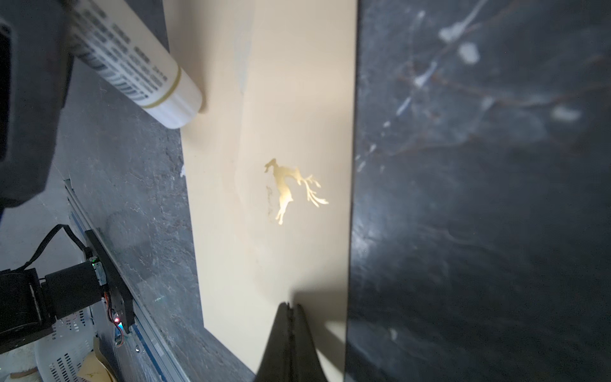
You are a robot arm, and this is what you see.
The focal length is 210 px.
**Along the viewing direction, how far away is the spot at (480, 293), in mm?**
Close to 55 millimetres.

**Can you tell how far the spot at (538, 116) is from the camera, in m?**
I'd say 0.044 metres.

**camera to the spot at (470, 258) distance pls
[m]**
Estimated at 0.054 metres.

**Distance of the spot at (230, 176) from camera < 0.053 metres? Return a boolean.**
false

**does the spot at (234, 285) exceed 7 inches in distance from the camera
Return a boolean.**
false

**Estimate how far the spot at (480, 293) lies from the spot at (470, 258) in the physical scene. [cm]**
I'd say 0.9 centimetres.

